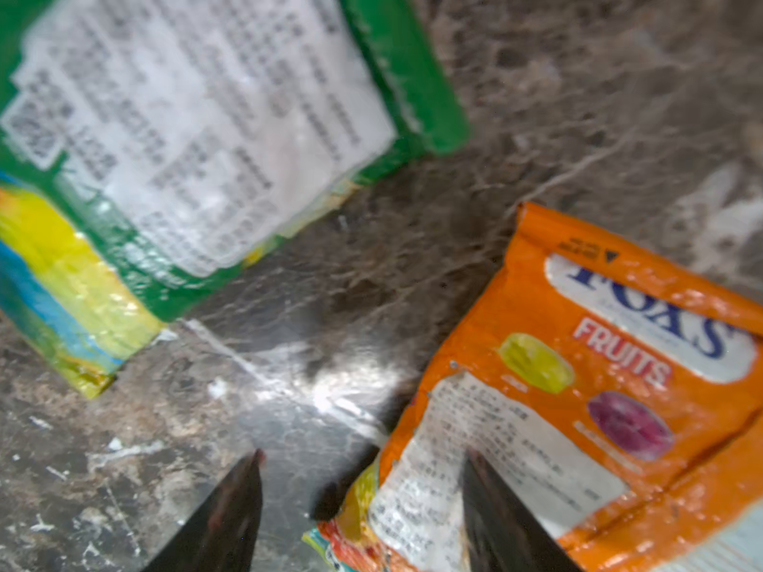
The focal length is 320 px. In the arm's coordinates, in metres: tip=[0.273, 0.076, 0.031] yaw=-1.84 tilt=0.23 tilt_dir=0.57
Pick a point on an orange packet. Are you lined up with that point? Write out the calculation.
Orange packet: pixel (633, 391)
Spot straight below the gripper: (368, 415)
Offset right in the image ≈ 0.063 m
Offset up in the image ≈ 0.035 m
Image right, in the arm's axes = (cos(yaw), sin(yaw)) = (cos(-1.84), sin(-1.84)) = (-0.266, -0.964)
Image up, in the arm's axes = (-sin(yaw), cos(yaw)) = (0.964, -0.266)
Move = offset right · image right + offset up · image up = 0.063 · (-0.266, -0.964) + 0.035 · (0.964, -0.266) = (0.017, -0.070) m
Target = tip + move = (0.273, 0.076) + (0.017, -0.070) = (0.290, 0.006) m
Distance to move = √(0.017² + (-0.070)²) = 0.072 m
Lined up (within 0.02 m)? 0.072 ≥ 0.02, so no
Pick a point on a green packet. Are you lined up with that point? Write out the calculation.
Green packet: pixel (124, 141)
Spot straight below the gripper: (368, 415)
Offset right in the image ≈ -0.049 m
Offset up in the image ≈ 0.084 m
Image right, in the arm's axes = (cos(yaw), sin(yaw)) = (cos(-1.84), sin(-1.84)) = (-0.266, -0.964)
Image up, in the arm's axes = (-sin(yaw), cos(yaw)) = (0.964, -0.266)
Move = offset right · image right + offset up · image up = -0.049 · (-0.266, -0.964) + 0.084 · (0.964, -0.266) = (0.094, 0.025) m
Target = tip + move = (0.273, 0.076) + (0.094, 0.025) = (0.367, 0.101) m
Distance to move = √(0.094² + 0.025²) = 0.097 m
Lined up (within 0.02 m)? 0.097 ≥ 0.02, so no
